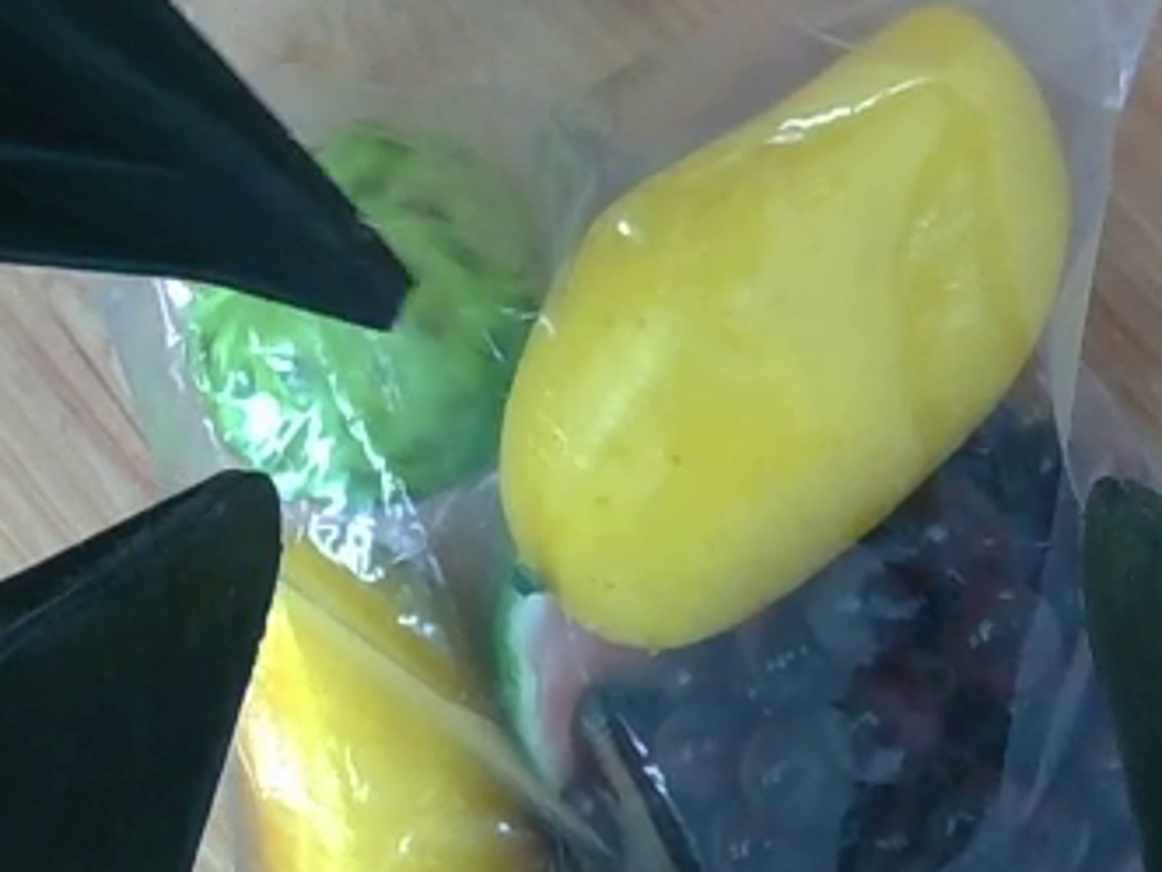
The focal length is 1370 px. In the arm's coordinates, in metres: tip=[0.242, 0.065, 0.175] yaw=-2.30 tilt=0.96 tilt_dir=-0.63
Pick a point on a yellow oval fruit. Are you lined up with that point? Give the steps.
Yellow oval fruit: at (796, 316)
Where the gripper would land if it went straight down: (740, 496)
Error right in the picture ~ 0.008 m
Error up in the picture ~ 0.027 m
Picture right, in the arm's axes = (cos(yaw), sin(yaw)) = (cos(-2.30), sin(-2.30)) = (-0.666, -0.746)
Picture up, in the arm's axes = (-sin(yaw), cos(yaw)) = (0.746, -0.666)
Move = error right * picture right + error up * picture up = 0.008 * (-0.666, -0.746) + 0.027 * (0.746, -0.666) = (0.015, -0.024) m
Goal = tip + move = (0.242, 0.065) + (0.015, -0.024) = (0.257, 0.041) m
Distance to move = sqrt(0.015**2 + (-0.024)**2) = 0.028 m
Lined up (within 0.02 m)? 0.028 >= 0.02, so no
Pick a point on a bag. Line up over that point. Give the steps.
Bag: at (1023, 660)
Where the gripper would land if it went straight down: (740, 496)
Error right in the picture ~ 0.043 m
Error up in the picture ~ -0.025 m
Picture right, in the arm's axes = (cos(yaw), sin(yaw)) = (cos(-2.30), sin(-2.30)) = (-0.666, -0.746)
Picture up, in the arm's axes = (-sin(yaw), cos(yaw)) = (0.746, -0.666)
Move = error right * picture right + error up * picture up = 0.043 * (-0.666, -0.746) + (-0.025) * (0.746, -0.666) = (-0.047, -0.015) m
Goal = tip + move = (0.242, 0.065) + (-0.047, -0.015) = (0.195, 0.050) m
Distance to move = sqrt((-0.047)**2 + (-0.015)**2) = 0.049 m
Lined up to begin with (within 0.02 m)? 0.049 >= 0.02, so no
